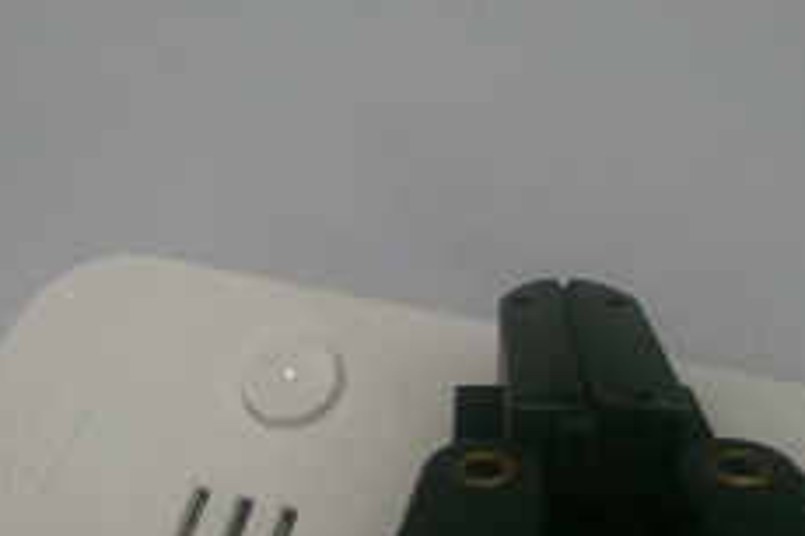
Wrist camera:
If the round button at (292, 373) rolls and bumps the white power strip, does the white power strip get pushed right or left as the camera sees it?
left
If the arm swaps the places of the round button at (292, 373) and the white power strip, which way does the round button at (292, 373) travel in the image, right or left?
left
